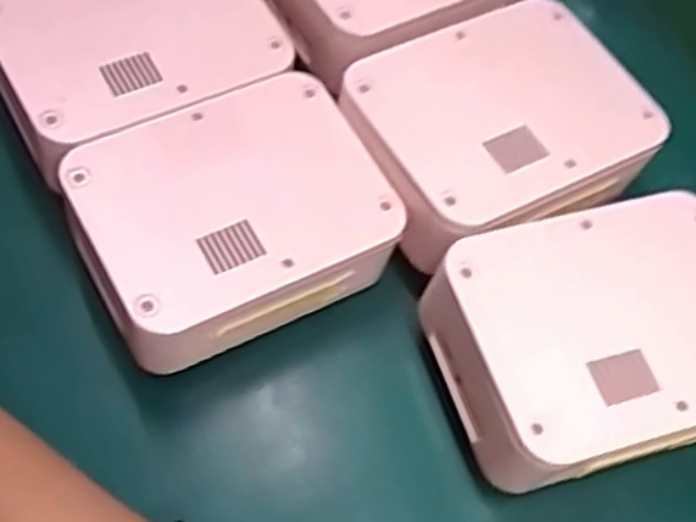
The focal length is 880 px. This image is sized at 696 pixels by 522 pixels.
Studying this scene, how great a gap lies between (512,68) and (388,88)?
0.058 m

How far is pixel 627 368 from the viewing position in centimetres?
34.6

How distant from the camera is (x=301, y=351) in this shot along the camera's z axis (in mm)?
420

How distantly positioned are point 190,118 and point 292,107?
48mm

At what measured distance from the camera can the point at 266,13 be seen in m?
0.433

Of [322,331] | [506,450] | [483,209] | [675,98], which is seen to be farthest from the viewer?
[675,98]

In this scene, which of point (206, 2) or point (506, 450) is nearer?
point (506, 450)

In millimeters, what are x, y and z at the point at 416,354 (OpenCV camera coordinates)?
(31, 44, 412)

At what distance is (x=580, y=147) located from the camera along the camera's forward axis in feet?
1.283

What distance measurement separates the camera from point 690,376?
0.349 meters

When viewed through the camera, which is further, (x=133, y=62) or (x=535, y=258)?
(x=133, y=62)

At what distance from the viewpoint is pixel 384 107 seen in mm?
393

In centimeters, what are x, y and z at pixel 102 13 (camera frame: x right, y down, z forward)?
(-11.6, -11.7, 41.3)

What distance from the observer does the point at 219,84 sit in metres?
0.398

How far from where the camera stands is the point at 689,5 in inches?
19.45

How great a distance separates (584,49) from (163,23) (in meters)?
0.197

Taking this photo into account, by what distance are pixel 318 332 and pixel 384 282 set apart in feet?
0.134

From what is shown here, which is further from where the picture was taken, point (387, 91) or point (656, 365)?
point (387, 91)

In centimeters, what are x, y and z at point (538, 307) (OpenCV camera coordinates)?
(7.4, 1.8, 35.0)

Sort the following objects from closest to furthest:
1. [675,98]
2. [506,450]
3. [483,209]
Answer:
[506,450] → [483,209] → [675,98]

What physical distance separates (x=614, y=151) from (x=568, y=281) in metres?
0.072

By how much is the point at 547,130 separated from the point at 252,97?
13.2cm

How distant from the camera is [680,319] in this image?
0.362 metres
